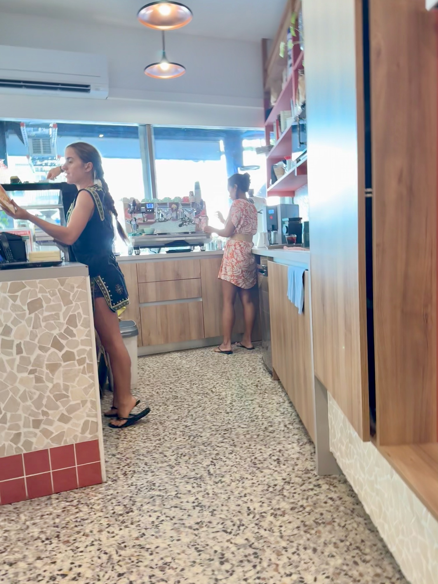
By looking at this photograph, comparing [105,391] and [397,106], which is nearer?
[397,106]

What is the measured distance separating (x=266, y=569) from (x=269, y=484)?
1.30ft

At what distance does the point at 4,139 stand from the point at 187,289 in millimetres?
2130

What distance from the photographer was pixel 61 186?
6.54ft

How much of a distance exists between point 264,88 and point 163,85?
1.04 meters

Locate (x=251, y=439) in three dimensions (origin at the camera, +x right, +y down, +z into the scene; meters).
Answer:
(0.15, 0.68, 1.84)

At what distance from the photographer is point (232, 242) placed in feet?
10.8

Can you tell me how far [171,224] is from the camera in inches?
140

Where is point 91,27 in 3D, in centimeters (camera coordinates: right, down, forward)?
(-114, -236, 356)

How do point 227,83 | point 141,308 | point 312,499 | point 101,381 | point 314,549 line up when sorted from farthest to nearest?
point 227,83, point 141,308, point 101,381, point 312,499, point 314,549

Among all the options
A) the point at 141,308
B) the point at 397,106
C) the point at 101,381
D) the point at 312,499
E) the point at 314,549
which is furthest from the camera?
the point at 141,308

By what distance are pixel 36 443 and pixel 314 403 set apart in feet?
3.42

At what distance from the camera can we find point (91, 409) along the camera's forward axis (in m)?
1.52

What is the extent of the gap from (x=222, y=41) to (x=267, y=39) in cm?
45

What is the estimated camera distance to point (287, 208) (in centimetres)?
293

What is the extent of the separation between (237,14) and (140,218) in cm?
197

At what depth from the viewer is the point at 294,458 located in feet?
5.45

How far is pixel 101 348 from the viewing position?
7.91ft

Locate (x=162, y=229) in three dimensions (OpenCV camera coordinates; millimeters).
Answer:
(-496, -550, 3527)

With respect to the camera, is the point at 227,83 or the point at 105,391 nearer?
the point at 105,391

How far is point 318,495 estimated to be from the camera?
1.41m

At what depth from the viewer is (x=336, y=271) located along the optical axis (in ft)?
3.80

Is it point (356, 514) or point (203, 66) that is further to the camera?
point (203, 66)
